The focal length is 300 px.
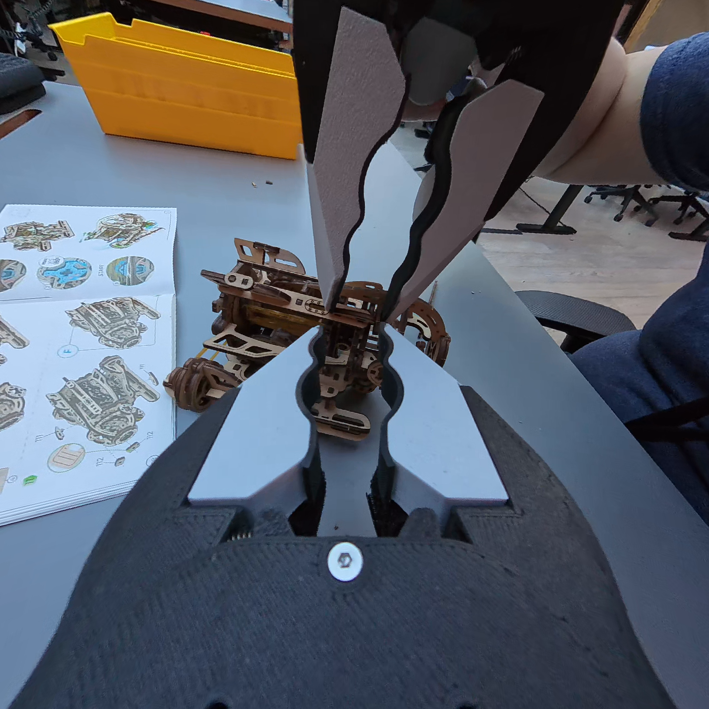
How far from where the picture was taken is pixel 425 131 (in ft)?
12.511

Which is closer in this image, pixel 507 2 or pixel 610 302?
pixel 507 2

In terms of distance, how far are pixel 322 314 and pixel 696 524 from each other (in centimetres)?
28.4

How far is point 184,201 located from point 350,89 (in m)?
0.329

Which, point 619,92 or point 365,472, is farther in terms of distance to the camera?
point 619,92

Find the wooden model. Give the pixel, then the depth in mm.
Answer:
[281, 297], 153 mm

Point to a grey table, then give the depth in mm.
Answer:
(192, 184), 374 mm

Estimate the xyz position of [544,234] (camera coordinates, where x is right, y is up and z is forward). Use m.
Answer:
(1.517, 0.955, 2.371)

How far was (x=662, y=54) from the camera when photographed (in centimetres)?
24.0

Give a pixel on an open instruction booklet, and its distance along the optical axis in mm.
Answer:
(88, 345), 193 mm

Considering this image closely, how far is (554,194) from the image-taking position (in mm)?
3049

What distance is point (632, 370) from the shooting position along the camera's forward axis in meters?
0.280

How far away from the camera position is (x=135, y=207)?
31.9cm

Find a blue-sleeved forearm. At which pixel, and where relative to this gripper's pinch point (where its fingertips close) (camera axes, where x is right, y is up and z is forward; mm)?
(613,115), offset (230, 197, 111)

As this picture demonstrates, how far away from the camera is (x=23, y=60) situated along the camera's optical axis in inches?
17.15

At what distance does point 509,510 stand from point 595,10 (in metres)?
0.139

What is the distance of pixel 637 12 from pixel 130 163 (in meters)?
1.048

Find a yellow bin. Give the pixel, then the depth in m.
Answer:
(184, 92), 0.393 m

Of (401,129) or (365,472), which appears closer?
(365,472)

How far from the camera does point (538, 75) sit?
0.094 metres

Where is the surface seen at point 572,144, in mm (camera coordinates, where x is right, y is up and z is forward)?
(207, 199, 282)

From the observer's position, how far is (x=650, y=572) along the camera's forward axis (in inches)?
6.86
